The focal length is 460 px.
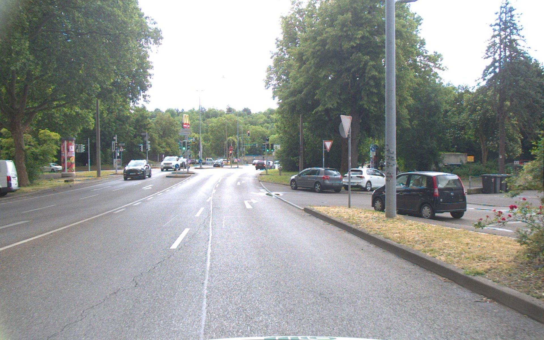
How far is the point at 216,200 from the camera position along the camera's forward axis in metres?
21.5

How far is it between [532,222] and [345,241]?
380cm

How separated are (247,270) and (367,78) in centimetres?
2701

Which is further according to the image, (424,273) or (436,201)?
(436,201)

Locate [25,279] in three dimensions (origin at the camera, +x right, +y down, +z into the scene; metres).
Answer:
(-3.50, 1.49, 6.38)

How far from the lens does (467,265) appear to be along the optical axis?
6.85 meters

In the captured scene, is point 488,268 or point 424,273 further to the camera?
point 424,273

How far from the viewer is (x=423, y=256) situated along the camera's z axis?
7.71m

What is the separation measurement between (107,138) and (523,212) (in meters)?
74.2

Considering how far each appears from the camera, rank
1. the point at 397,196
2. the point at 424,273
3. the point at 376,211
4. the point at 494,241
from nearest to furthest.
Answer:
the point at 424,273, the point at 494,241, the point at 397,196, the point at 376,211

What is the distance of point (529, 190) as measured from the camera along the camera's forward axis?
672cm

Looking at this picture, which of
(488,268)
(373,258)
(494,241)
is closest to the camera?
(488,268)

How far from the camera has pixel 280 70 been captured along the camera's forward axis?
49.1m

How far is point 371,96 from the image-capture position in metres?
32.8

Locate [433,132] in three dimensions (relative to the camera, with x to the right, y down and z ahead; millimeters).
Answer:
(16209, -3395, 47197)

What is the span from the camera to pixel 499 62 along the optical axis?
130ft

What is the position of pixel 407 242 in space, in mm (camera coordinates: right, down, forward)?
(2539, 1397, 8879)

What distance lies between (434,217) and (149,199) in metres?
12.7

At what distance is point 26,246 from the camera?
8842mm

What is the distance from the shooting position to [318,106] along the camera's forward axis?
112 ft

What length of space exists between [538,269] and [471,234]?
3.58 m

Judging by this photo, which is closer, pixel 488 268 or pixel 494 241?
pixel 488 268

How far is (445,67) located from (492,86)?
1155cm
